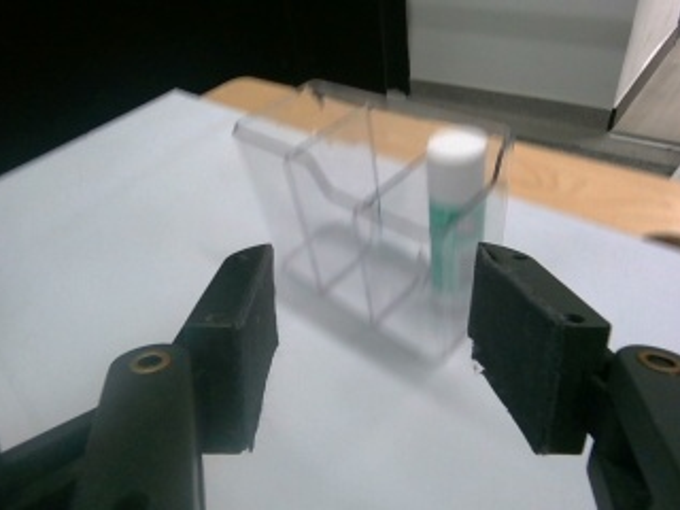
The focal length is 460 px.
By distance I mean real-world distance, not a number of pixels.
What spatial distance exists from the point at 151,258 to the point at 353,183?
169 millimetres

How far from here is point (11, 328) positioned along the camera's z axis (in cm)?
30.2

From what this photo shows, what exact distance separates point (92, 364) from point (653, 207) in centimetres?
37.9

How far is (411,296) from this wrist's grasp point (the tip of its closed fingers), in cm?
11.3

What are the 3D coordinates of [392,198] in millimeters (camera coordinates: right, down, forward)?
(24, -27, 218)

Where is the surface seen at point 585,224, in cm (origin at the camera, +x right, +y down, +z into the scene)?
(15.3, -1.9, 29.0)

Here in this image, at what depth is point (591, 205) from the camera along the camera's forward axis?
33.2 centimetres

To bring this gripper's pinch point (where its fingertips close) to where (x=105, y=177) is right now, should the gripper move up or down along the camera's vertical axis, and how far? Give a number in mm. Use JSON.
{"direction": "up", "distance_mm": 80}

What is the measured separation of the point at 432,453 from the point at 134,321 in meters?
0.196

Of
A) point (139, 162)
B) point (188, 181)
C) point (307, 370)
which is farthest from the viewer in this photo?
point (139, 162)

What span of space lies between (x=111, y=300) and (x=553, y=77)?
1607 mm

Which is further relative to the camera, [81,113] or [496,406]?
[81,113]

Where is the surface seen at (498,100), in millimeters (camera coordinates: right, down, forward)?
(576, -562, 1686)

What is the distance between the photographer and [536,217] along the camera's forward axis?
0.301 metres

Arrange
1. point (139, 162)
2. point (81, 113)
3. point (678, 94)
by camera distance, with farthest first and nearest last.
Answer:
point (678, 94) → point (81, 113) → point (139, 162)

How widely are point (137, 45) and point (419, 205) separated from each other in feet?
3.026

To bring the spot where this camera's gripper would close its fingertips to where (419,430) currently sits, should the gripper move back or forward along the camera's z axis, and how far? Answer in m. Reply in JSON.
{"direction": "forward", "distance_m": 0.097}

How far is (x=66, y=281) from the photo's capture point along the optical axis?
33.0 centimetres

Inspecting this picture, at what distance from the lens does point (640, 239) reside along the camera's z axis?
0.898 ft

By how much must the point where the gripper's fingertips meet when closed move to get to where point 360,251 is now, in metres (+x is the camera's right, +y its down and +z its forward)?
(0.003, -0.008, 0.110)

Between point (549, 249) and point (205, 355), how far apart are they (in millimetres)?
253

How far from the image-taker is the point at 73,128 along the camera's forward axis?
2.794ft

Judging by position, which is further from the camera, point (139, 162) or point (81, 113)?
point (81, 113)

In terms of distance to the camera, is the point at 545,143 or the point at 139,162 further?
the point at 545,143

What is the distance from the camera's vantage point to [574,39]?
1415 mm

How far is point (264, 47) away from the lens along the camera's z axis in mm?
1211

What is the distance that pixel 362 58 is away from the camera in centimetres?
131.0
